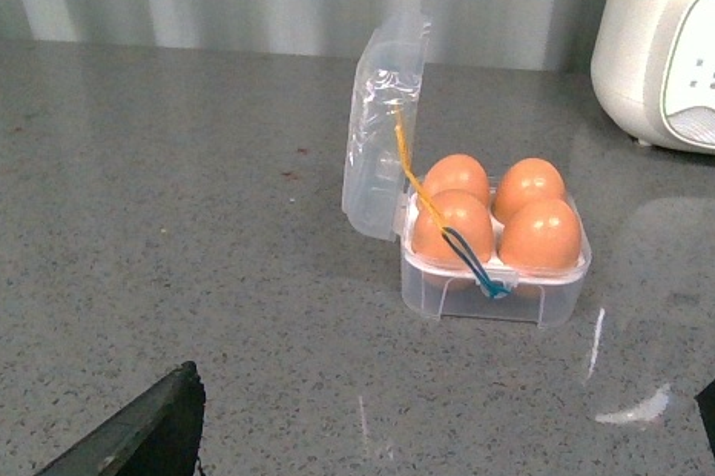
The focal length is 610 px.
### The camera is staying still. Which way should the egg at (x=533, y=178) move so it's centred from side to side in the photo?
left

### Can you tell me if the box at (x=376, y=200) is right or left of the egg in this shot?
left

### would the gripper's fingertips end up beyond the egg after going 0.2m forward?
No.

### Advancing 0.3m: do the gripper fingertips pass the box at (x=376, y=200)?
Yes.

